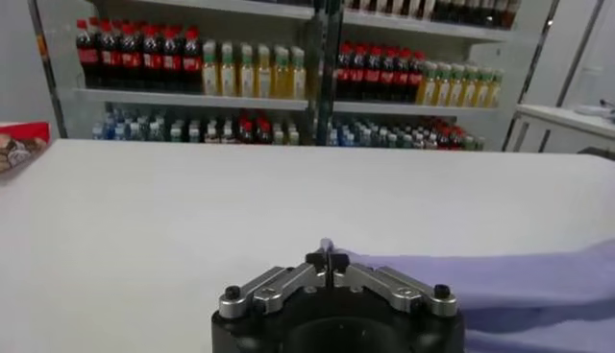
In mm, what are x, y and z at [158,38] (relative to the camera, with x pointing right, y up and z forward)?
(-565, 539, 1186)

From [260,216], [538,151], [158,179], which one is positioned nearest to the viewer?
[260,216]

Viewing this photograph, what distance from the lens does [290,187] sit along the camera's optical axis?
0.450 meters

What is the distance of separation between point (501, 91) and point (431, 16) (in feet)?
1.737

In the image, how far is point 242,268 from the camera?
0.969 ft

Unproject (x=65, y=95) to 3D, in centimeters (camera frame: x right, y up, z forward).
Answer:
(-87.3, 31.1, 113.3)

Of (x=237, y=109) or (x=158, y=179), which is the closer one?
(x=158, y=179)

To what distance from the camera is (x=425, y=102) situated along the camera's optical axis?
149.4 centimetres

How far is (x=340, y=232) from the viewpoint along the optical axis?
1.199 ft

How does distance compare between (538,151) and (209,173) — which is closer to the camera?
(209,173)

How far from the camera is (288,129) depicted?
1510mm

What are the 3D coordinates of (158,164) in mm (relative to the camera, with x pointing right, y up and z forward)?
(-222, 25, 469)

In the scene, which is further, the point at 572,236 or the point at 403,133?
the point at 403,133

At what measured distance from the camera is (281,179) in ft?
1.535

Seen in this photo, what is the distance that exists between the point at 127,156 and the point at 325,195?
1.012ft

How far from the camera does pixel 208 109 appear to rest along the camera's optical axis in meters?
1.531

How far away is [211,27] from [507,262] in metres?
1.521

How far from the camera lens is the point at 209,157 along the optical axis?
1.672 feet

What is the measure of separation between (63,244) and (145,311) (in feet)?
0.412

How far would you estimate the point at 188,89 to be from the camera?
1266mm

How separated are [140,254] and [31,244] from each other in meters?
0.100

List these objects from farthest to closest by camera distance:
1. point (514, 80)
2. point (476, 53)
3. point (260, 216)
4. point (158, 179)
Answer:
point (476, 53) → point (514, 80) → point (158, 179) → point (260, 216)
